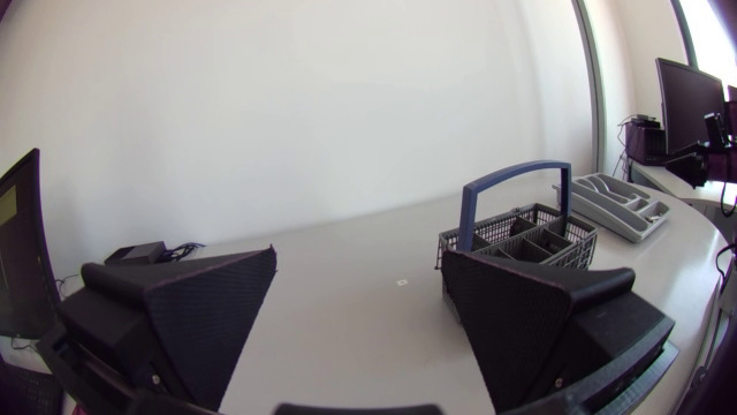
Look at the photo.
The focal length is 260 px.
How far apart, point to point, are the spot at pixel (257, 229) and the basket seen at (519, 235)?
a: 72 cm
b: 51 cm
=> a
How far apart, point to point, are the spot at pixel (214, 167) and the spot at pixel (209, 255)?
a: 17 cm
b: 27 cm
=> b
How far apart, point to point, are the spot at pixel (355, 204) and the spot at pixel (257, 332)?
a: 52 cm
b: 16 cm
c: 29 cm
d: 9 cm
=> a
How far apart, point to point, are the spot at pixel (145, 155) and the spot at pixel (397, 317)?
a: 142 cm
b: 87 cm
c: 231 cm
d: 376 cm
=> b
